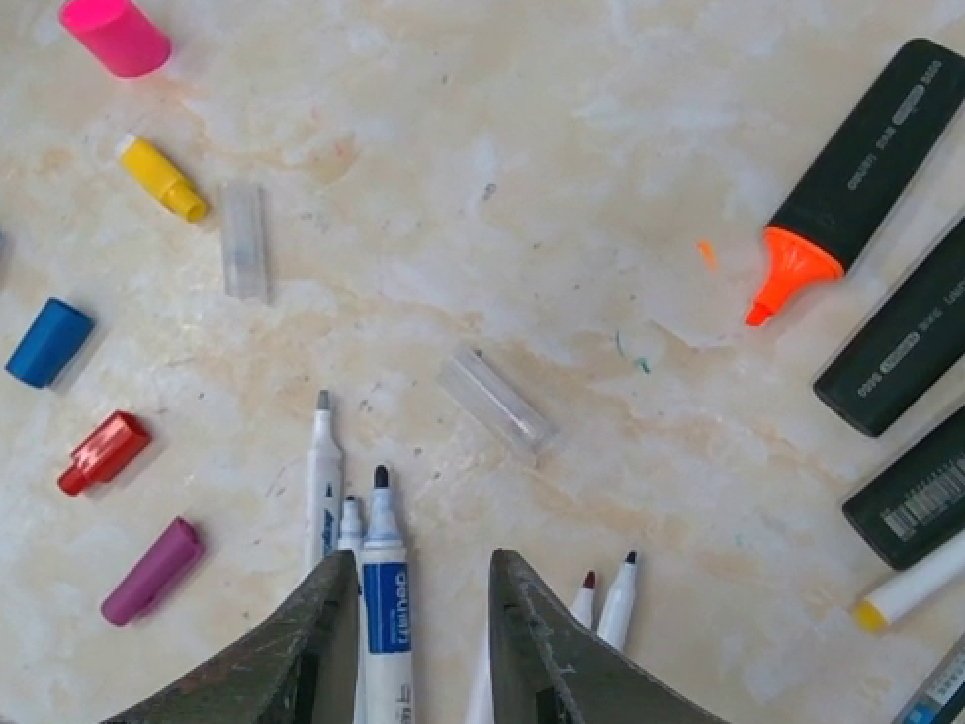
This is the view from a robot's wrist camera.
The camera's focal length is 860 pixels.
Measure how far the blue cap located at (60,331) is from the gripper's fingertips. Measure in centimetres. approx. 21.3 centimeters
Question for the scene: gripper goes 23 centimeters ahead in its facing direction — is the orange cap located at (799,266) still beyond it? nope
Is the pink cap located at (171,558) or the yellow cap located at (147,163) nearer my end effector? the pink cap
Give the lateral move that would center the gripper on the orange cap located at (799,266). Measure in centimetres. 10.9 centimeters right
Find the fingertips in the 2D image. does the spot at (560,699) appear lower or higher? lower
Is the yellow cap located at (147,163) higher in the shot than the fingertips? yep
